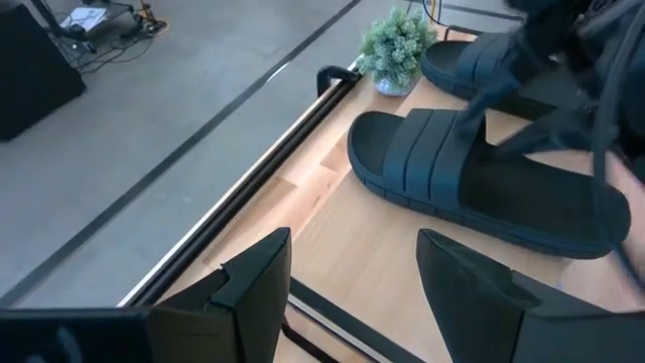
how far is the black slide near <428, 164> away from the gripper tips
7.0 in
